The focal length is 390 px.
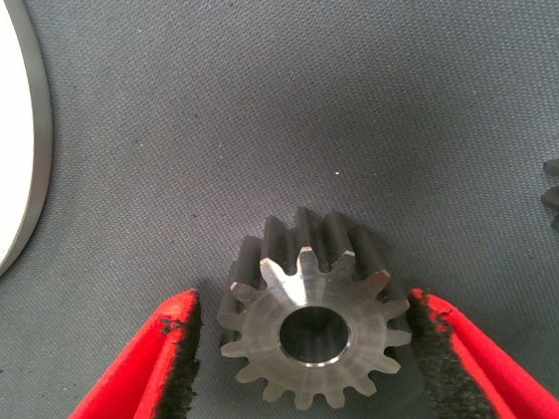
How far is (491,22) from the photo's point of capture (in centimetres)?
8.4

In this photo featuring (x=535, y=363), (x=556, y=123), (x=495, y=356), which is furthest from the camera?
(x=535, y=363)

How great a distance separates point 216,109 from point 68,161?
40mm

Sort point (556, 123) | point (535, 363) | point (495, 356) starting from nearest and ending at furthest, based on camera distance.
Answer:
point (495, 356)
point (556, 123)
point (535, 363)

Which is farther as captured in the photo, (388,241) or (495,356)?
(388,241)

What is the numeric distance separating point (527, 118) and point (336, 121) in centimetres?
4.5

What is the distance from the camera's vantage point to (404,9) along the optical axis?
84 millimetres

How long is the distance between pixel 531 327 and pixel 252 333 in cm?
8.1

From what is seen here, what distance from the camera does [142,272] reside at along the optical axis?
4.09 inches

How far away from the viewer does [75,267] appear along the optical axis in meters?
0.104

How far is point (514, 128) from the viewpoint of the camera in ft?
0.299

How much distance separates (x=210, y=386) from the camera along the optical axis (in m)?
0.116

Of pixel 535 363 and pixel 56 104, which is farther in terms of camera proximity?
pixel 535 363

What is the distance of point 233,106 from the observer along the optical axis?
0.090 metres

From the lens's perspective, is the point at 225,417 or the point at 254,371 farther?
the point at 225,417

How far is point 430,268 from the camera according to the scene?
102 mm

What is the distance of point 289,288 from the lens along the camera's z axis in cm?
7.8

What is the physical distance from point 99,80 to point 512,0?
3.67 inches

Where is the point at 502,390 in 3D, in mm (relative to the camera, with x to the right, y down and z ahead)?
(39, 31, 66)

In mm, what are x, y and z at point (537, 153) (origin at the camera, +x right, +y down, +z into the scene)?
(62, -13, 93)

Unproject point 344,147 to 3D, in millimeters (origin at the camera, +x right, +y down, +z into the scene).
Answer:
(16, -15, 93)

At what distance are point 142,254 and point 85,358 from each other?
41 mm
